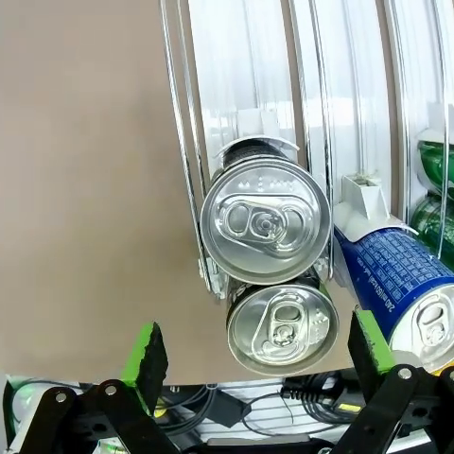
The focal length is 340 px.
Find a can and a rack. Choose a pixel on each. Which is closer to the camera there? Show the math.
Can: at (265, 212), depth ≈ 13.1 cm
Rack: at (259, 61), depth ≈ 21.9 cm
Compare the depths: 13.1 < 21.9
Closer to the camera: can
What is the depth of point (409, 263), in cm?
15.1
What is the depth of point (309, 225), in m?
0.134
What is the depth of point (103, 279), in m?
0.285
